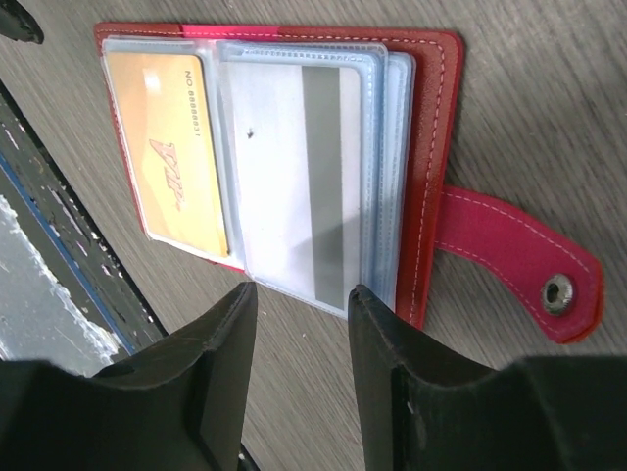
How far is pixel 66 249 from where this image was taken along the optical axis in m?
0.32

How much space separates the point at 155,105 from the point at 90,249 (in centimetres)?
16.5

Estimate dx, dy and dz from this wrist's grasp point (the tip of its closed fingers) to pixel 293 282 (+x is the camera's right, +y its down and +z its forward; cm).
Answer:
(-0.3, -0.2, 1.8)

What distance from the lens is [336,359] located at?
0.19 meters

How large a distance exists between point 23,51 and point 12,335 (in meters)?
0.45

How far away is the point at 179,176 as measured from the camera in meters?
0.18

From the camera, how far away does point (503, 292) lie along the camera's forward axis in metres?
0.13

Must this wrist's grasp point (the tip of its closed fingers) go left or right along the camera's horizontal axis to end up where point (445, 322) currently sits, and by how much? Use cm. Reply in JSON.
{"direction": "right", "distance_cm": 5.1}

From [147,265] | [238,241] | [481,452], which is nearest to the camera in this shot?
[481,452]

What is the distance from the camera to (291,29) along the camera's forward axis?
132 millimetres

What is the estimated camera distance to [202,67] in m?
0.15

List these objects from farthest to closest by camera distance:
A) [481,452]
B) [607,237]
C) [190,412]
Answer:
1. [607,237]
2. [190,412]
3. [481,452]

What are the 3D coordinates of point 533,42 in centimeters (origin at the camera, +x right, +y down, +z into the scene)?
(5.2, -4.5, 10.0)

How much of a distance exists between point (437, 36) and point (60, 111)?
8.52 inches

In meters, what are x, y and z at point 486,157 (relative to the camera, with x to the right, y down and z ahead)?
(0.047, -0.021, 0.117)

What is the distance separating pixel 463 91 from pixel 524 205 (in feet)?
0.12

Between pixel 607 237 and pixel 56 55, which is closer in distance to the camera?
pixel 607 237

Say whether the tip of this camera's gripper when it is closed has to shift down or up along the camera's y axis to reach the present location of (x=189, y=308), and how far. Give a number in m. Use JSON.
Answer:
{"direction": "down", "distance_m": 0.023}

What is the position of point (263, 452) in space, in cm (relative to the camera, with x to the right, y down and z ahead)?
(-3.4, 14.5, 28.0)

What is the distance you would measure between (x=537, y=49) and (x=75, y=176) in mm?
255

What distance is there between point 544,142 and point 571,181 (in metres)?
0.01

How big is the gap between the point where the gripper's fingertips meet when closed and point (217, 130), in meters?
0.07

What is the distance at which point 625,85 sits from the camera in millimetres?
93

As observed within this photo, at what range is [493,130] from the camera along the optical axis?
0.11 metres

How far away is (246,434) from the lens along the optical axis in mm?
282

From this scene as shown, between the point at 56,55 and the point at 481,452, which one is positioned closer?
the point at 481,452

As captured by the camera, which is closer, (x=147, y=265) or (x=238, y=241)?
(x=238, y=241)
